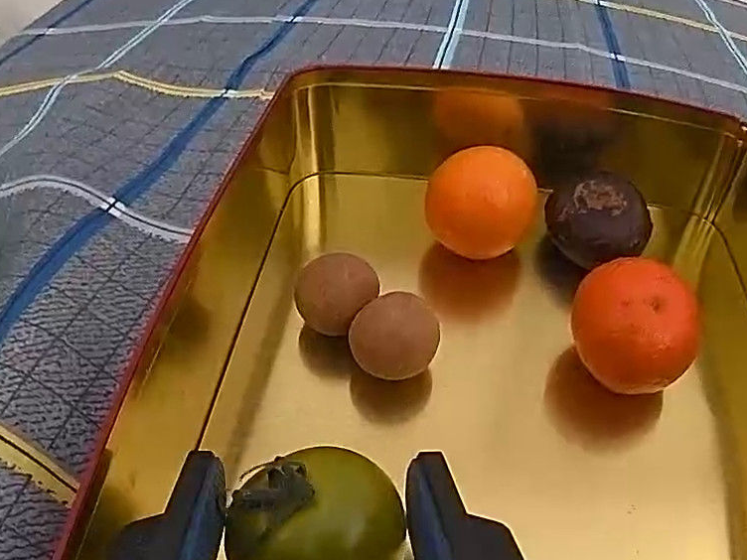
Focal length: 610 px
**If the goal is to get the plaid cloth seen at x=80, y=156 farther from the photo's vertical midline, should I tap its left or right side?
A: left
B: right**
B

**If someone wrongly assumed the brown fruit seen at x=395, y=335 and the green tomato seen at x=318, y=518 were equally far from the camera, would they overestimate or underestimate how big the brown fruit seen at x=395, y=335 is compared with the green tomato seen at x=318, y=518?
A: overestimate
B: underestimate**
B

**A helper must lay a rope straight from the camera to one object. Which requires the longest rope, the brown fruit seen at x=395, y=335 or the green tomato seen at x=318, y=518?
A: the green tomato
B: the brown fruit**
B

